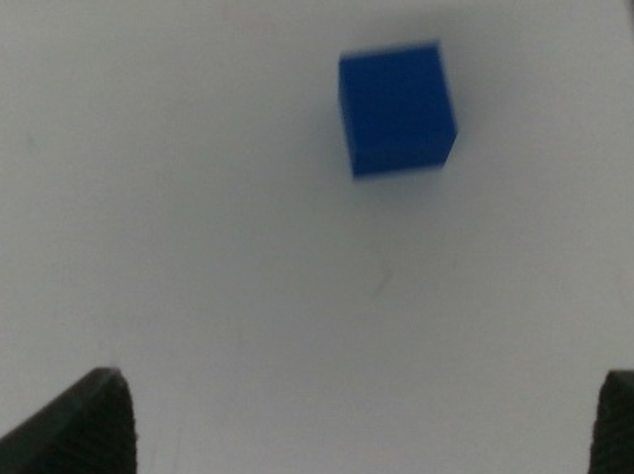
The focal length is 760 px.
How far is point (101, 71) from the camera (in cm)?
43.0
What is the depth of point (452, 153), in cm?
41.1
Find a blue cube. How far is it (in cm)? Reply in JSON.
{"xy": [393, 84], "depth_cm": 36.8}
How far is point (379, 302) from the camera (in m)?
0.391
